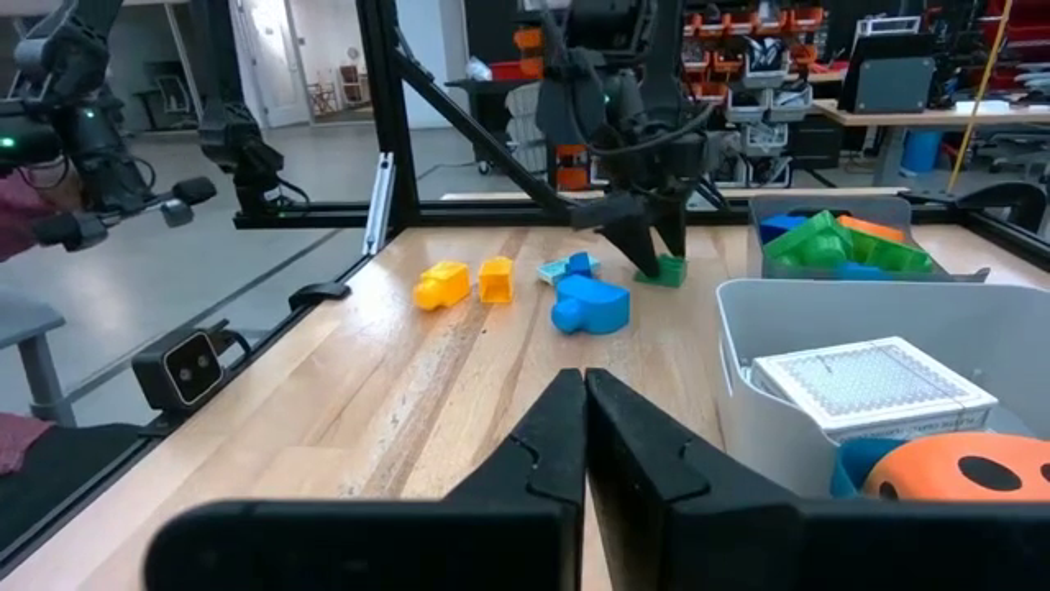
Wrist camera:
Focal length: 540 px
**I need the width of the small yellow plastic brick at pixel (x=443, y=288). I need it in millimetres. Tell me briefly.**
About 54 millimetres across.

